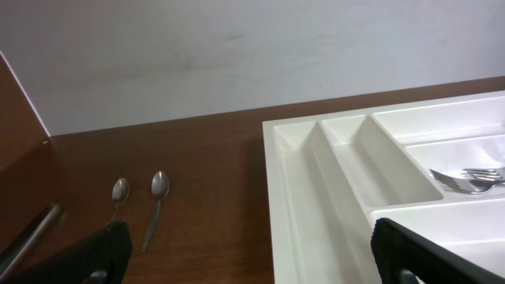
Sorting detections by x ascending, would the forks at pixel x=469, y=180 come after or before an object sitting exactly at the image centre?

After

From which side should air be blown at the forks at pixel x=469, y=180 to move it away from the photo's middle, right or left?

Left

